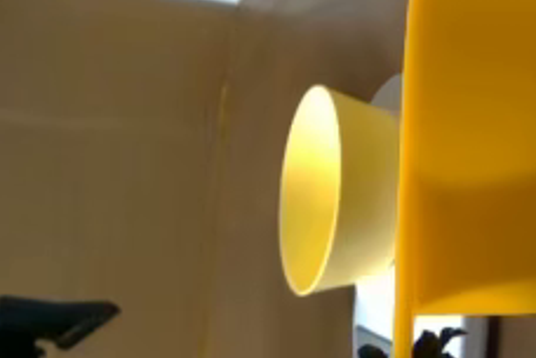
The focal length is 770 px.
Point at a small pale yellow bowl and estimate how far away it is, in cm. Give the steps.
Pixel: (346, 243)
Edge pixels: (335, 285), (342, 94)
Size in the image = √((342 - 335)² + (285 - 94)²) = 191 px
Real size ≈ 10.1 cm
Depth = focal length · real size / size in the image = 770 · 10.1 / 191 = 40.7 cm
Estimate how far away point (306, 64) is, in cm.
78.7
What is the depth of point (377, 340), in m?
0.48
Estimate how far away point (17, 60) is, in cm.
113.5
